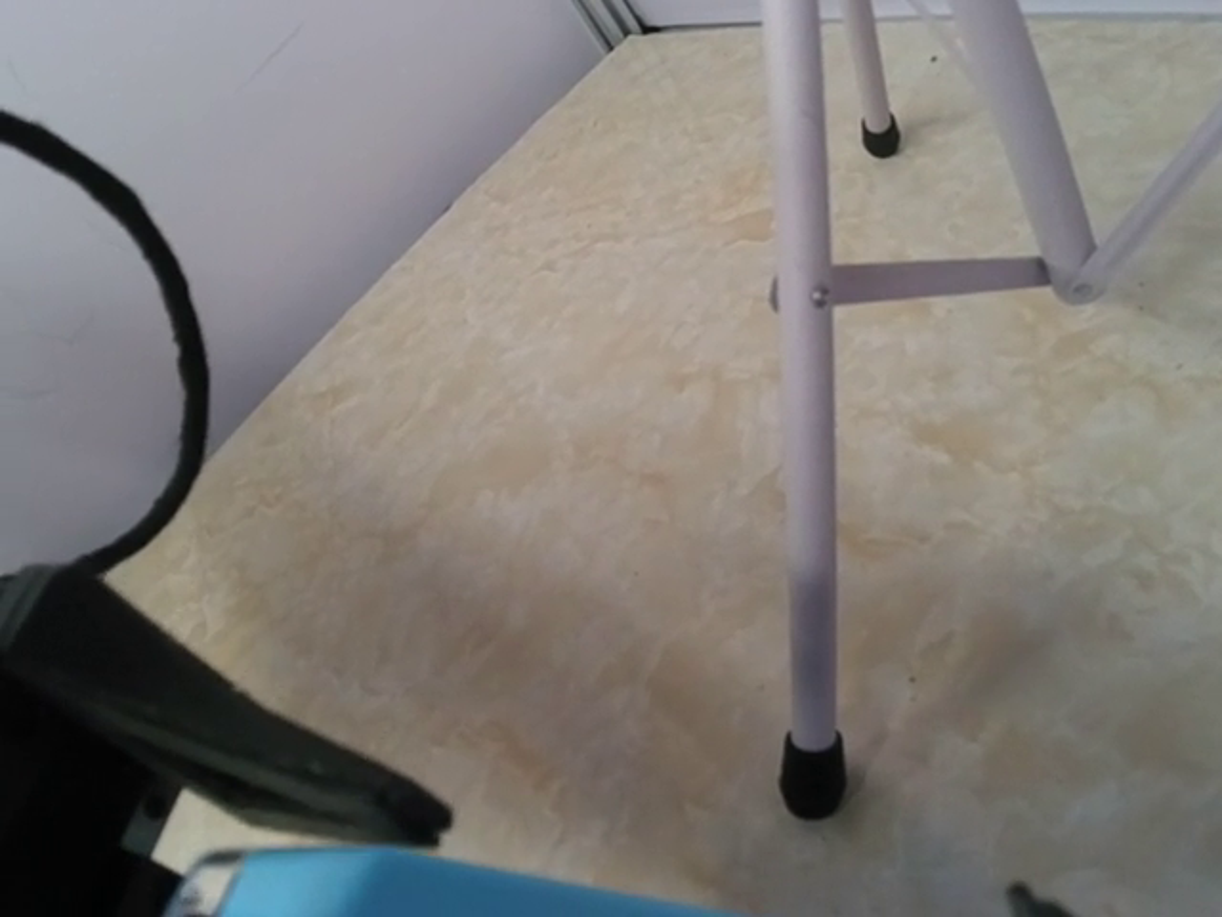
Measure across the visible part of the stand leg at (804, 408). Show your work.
Actual span ≈ 1.2 cm
Opposite edges: (784, 409), (834, 408)
Apparent span = sqrt((834 - 784)^2 + (409 - 408)^2) = 50 px
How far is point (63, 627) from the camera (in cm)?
14.7
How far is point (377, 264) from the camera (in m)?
0.802
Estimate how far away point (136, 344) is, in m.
0.704
